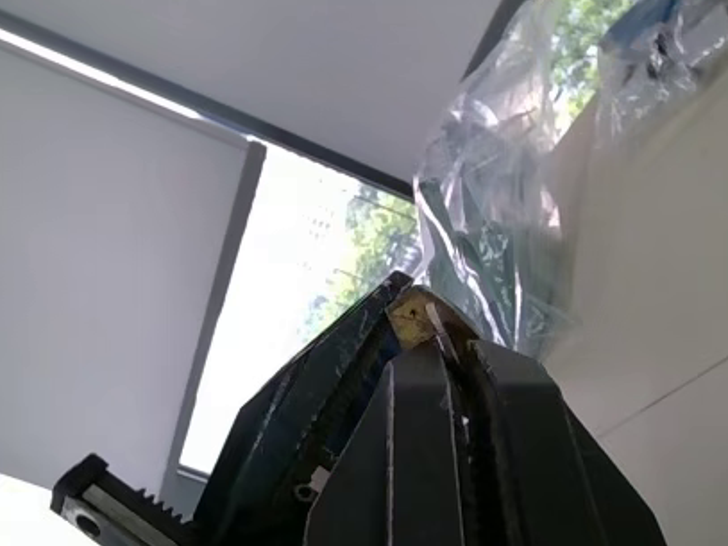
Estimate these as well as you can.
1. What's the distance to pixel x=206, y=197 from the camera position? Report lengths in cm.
It's roughly 110.8 centimetres from the lens.
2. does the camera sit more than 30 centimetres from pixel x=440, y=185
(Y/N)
Y
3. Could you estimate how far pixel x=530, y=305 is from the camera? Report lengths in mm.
The depth is 527 millimetres.
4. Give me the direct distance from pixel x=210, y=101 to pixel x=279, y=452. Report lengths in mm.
971 millimetres
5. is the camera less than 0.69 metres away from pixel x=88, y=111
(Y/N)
N
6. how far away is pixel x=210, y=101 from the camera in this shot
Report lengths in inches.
40.6 inches, roughly.
